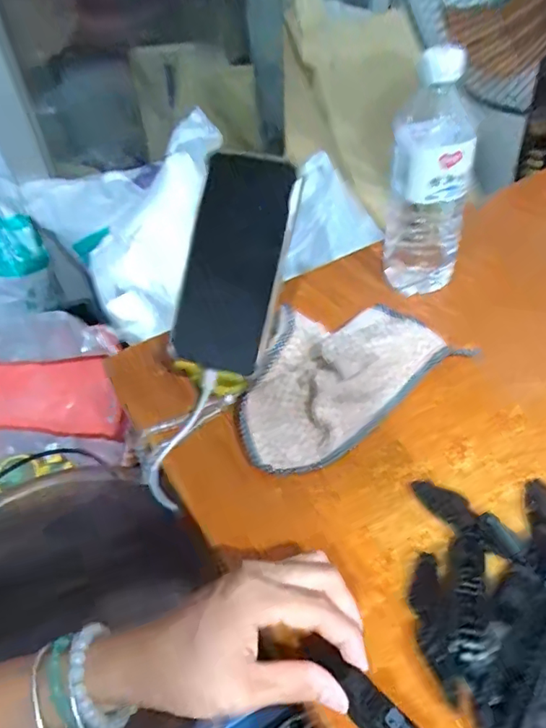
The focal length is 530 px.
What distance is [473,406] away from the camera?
424 mm

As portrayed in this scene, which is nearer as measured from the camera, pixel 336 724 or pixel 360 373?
pixel 336 724

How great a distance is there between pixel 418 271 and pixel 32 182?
0.816m

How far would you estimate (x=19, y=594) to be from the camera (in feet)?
2.095

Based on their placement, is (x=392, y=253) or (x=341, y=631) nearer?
(x=341, y=631)

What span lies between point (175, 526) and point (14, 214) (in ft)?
2.366

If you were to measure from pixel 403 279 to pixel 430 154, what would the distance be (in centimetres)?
12.4

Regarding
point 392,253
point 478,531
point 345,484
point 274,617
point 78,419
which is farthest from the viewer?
point 78,419

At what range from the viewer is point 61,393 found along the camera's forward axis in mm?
879

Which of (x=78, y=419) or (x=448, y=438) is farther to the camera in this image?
(x=78, y=419)

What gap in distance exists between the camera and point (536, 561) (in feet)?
1.040

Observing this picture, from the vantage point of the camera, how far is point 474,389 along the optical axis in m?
0.438

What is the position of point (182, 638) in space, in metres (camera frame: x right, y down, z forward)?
(-0.045, 0.136, 0.263)

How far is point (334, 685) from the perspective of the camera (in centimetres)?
26.2

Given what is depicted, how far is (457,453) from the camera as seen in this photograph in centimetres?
39.1

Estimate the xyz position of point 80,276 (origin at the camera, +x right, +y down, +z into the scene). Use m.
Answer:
(-0.384, -0.175, 1.055)

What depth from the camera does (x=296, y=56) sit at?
1022 millimetres

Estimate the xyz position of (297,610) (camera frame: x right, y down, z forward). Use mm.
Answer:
(12, 124, 265)

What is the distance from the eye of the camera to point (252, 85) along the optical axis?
1.560 m

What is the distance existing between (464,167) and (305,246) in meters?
0.326

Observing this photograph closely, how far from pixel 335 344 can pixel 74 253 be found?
2.438 ft

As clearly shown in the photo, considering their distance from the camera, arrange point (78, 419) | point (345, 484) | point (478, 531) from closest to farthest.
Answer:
point (478, 531), point (345, 484), point (78, 419)

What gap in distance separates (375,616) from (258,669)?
8.7 cm
